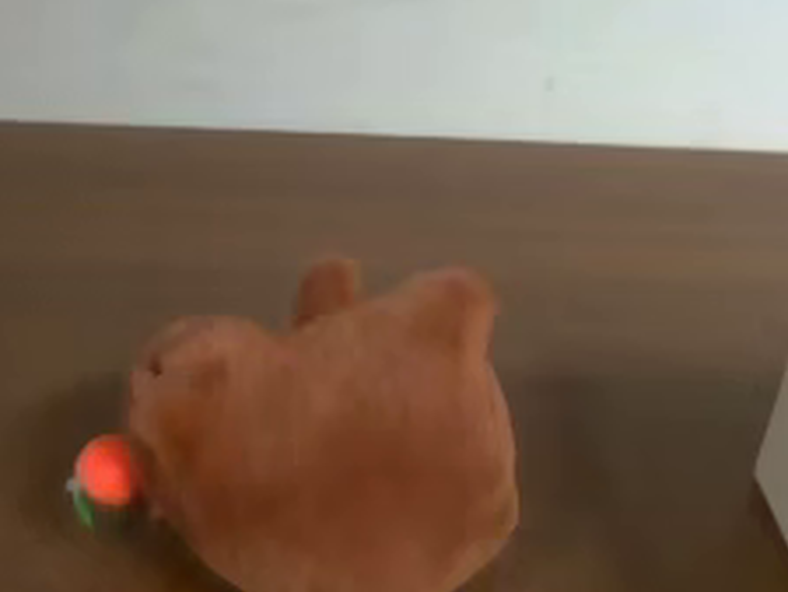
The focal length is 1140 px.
Does a 5.7 inches opening suffice to grasp the brown plush toy seen at [327, 453] across its width? (Y/N) Y
